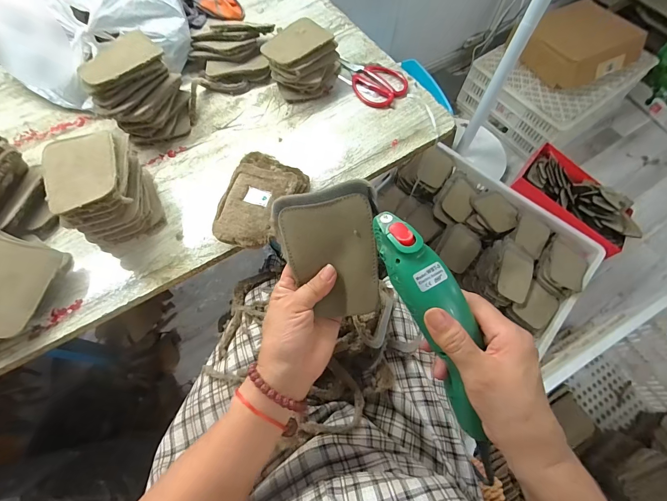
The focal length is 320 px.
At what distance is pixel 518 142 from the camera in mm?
1272

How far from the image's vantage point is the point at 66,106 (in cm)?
58.2

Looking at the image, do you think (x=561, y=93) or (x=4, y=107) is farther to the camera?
(x=561, y=93)

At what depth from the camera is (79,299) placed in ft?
1.425

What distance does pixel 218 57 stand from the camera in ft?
2.004

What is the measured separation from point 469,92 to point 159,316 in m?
1.401

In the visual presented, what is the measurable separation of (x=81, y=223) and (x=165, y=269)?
4.37 inches

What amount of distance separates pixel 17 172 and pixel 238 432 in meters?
0.519

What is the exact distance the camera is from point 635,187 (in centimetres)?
127.2

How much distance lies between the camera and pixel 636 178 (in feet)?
4.236

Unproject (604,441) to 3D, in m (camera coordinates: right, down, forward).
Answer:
(0.682, 0.482, 0.819)

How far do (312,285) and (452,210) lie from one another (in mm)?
752

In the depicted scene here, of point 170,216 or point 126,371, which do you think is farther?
point 126,371

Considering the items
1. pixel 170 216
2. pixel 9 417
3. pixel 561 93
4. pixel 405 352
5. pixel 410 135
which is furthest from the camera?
pixel 561 93

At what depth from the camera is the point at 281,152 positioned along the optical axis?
1.819 ft

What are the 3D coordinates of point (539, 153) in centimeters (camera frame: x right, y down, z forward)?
(66.4, -31.3, 104.4)

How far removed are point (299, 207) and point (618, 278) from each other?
1219 millimetres

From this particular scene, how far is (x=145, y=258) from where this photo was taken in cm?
46.4

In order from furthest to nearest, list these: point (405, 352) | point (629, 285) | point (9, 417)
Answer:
point (629, 285) → point (9, 417) → point (405, 352)

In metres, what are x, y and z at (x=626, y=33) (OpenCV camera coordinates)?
(0.986, -0.730, 1.091)

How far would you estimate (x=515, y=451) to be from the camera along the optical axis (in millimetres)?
227

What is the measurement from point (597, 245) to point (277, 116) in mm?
886

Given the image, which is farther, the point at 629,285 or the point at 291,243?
the point at 629,285
